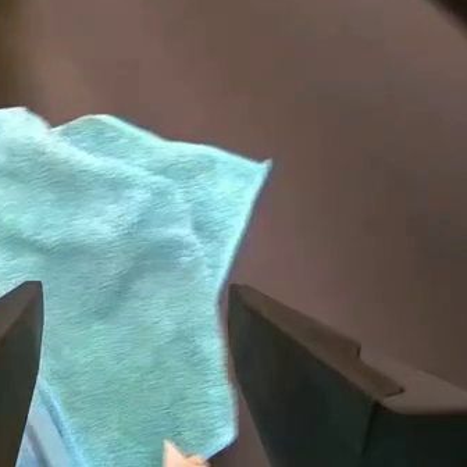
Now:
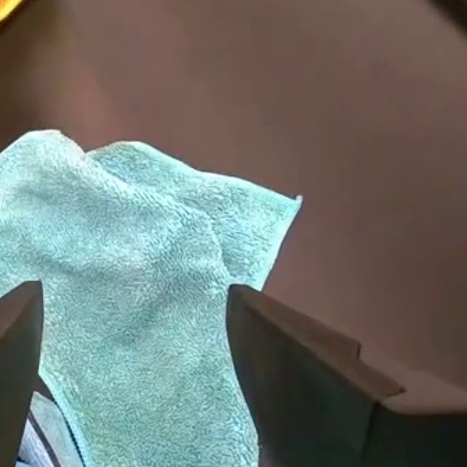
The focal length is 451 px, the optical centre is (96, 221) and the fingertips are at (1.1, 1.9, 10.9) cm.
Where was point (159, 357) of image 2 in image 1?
[134, 328]
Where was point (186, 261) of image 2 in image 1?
[156, 231]
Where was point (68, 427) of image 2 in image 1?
[47, 403]
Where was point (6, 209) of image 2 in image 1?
out of view
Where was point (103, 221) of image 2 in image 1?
[72, 196]
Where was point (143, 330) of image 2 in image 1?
[118, 302]
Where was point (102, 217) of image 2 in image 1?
[71, 192]
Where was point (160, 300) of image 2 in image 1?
[132, 272]
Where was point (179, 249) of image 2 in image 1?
[147, 219]
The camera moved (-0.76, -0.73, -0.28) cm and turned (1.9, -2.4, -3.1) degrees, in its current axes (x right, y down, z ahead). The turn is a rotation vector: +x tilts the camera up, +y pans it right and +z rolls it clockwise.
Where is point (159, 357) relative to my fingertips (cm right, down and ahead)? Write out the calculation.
Match in image 1: (134, 328)
Lens distortion: small
With the camera's turn undone = (134, 328) rotated by (-1.9, 2.4, 3.1) degrees = (147, 347)
Disparity in x = 147 − 159 = -12 px
Pixels from centre = 147 − 96 = 51 px
Depth = (focal length × move right − pixels from centre × move ahead) ÷ disparity = (451 × (-0.76) − 51 × (-0.28)) ÷ (-12) = (-342.76 − (-14.28)) ÷ (-12) = -328.48 ÷ (-12) = 27.4 cm
Right of the camera = (x − centre x) × depth ÷ focal length = (159 − 96) × 27.4 ÷ 451 = 3.8 cm
Down from the camera = (y − centre y) × depth ÷ focal length = (357 − 221) × 27.4 ÷ 451 = 8.3 cm
Offset = (right, down, depth) − fingertips = (3.8, 8.3, 27.4) − (1.1, 1.9, 10.9) = (2.7, 6.4, 16.5) cm
Between the fingers? no
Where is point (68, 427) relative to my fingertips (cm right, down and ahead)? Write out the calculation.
Match in image 1: (47, 403)
Lens distortion: small
With the camera's turn undone = (47, 403) rotated by (-1.9, 2.4, 3.1) degrees = (55, 417)
Disparity in x = 55 − 68 = -13 px
Pixels from centre = 55 − 96 = -41 px
Depth = (focal length × move right − pixels from centre × move ahead) ÷ disparity = (451 × (-0.76) − (-41) × (-0.28)) ÷ (-13) = (-342.76 − 11.48) ÷ (-13) = -354.24 ÷ (-13) = 27.2 cm
Right of the camera = (x − centre x) × depth ÷ focal length = (68 − 96) × 27.2 ÷ 451 = -1.7 cm
Down from the camera = (y − centre y) × depth ÷ focal length = (427 − 221) × 27.2 ÷ 451 = 12.4 cm
Offset = (right, down, depth) − fingertips = (-1.7, 12.4, 27.2) − (1.1, 1.9, 10.9) = (-2.8, 10.5, 16.3) cm
Between the fingers? no
